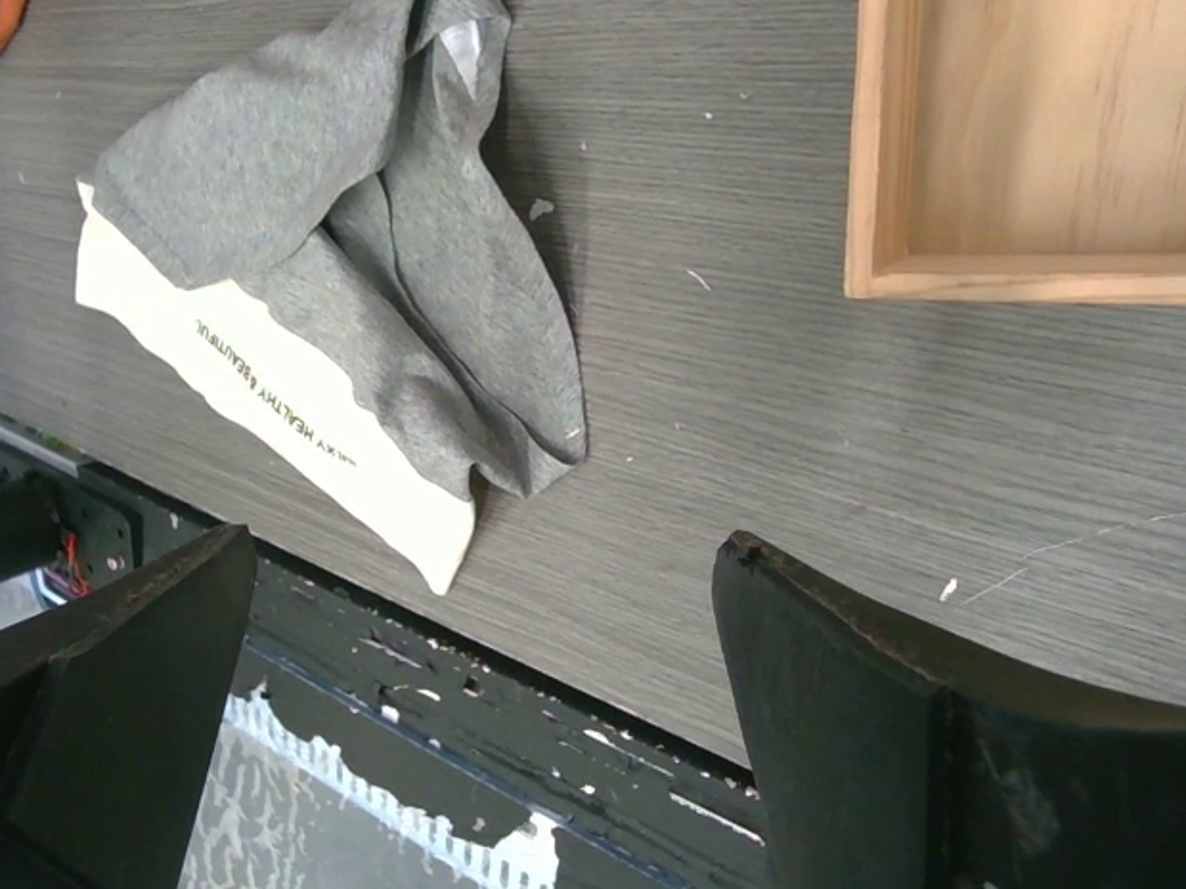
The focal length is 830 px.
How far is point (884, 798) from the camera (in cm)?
8.4
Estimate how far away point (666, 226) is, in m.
0.27
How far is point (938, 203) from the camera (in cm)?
22.5
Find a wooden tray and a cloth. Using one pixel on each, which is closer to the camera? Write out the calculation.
Wooden tray: at (1085, 100), depth ≈ 20.2 cm
Cloth: at (308, 253), depth ≈ 35.2 cm
Compare the depths: 20.2 < 35.2
Closer to the camera: wooden tray
